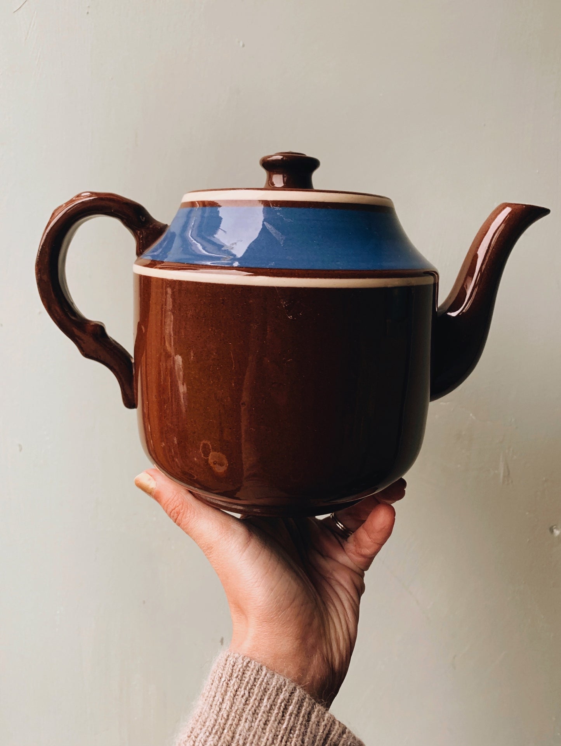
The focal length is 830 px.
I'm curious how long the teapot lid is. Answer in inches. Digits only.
4.0
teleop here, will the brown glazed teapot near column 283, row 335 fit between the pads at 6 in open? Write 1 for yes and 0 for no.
0
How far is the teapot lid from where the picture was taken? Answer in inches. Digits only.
15.8
